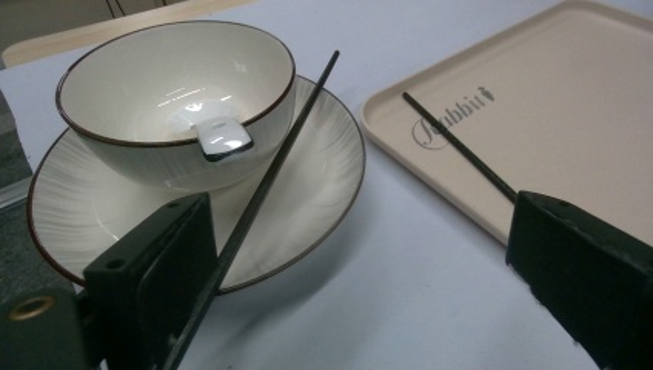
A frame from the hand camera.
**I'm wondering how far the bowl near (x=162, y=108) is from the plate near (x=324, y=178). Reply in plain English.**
The plate near (x=324, y=178) and the bowl near (x=162, y=108) are 11.1 centimetres apart.

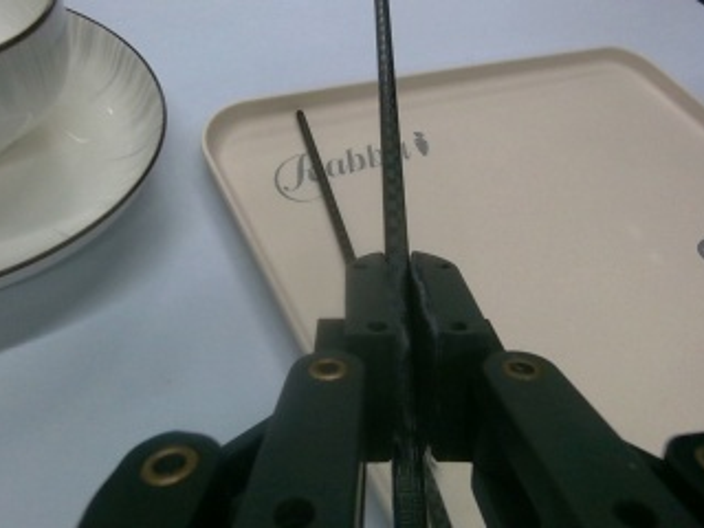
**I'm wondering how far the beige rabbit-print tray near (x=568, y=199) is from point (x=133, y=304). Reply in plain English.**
Point (x=133, y=304) and the beige rabbit-print tray near (x=568, y=199) are 24.4 centimetres apart.

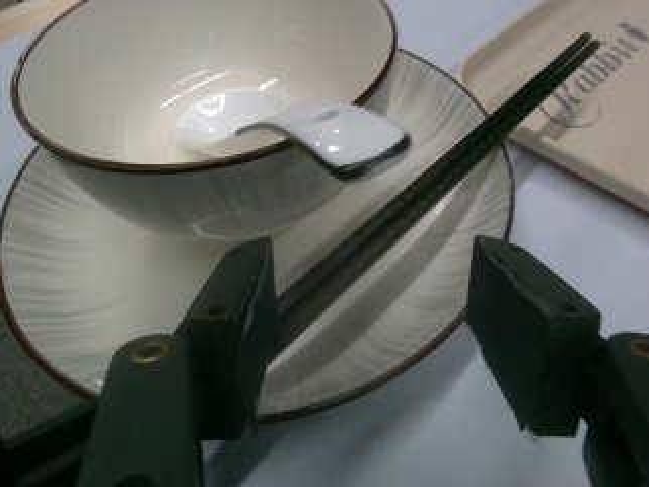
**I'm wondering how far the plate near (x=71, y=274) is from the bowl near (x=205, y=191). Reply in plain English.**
The bowl near (x=205, y=191) and the plate near (x=71, y=274) are 8.4 centimetres apart.

